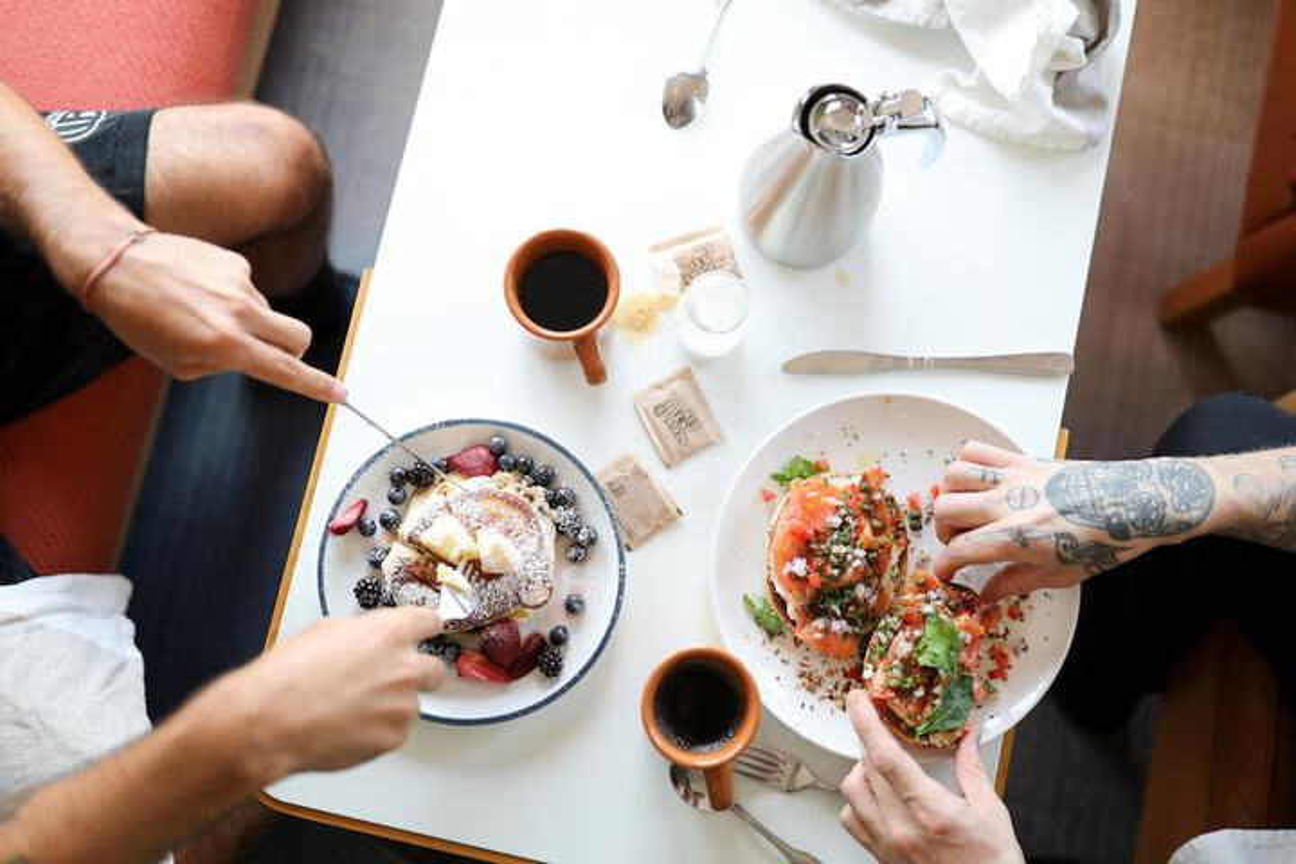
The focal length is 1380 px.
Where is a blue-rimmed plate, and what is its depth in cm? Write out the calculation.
Position in the image: (567, 575)
Endpoints: (366, 463), (596, 661)
Size in pixels = sqrt((596 - 366)^2 + (661 - 463)^2) = 303 px
True size ≈ 22.2 cm
Depth = focal length * true size / size in pixels = 1380 * 22.2 / 303 = 101.1 cm
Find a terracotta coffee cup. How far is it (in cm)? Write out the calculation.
Position in the image: (702, 715)
Endpoints: (688, 648), (722, 809)
Size in pixels = sqrt((722 - 688)^2 + (809 - 648)^2) = 165 px
True size ≈ 11.6 cm
Depth = focal length * true size / size in pixels = 1380 * 11.6 / 165 = 97.0 cm
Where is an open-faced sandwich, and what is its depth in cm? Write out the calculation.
Position in the image: (836, 558)
Endpoints: (825, 654), (846, 474)
Size in pixels = sqrt((846 - 825)^2 + (654 - 474)^2) = 181 px
True size ≈ 13.3 cm
Depth = focal length * true size / size in pixels = 1380 * 13.3 / 181 = 101.4 cm
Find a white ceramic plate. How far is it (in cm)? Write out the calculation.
Position in the image: (913, 470)
Endpoints: (787, 427), (985, 737)
Size in pixels = sqrt((985 - 787)^2 + (737 - 427)^2) = 368 px
True size ≈ 27.6 cm
Depth = focal length * true size / size in pixels = 1380 * 27.6 / 368 = 103.5 cm
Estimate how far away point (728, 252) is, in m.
1.08
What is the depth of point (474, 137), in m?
1.08
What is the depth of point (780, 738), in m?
1.03
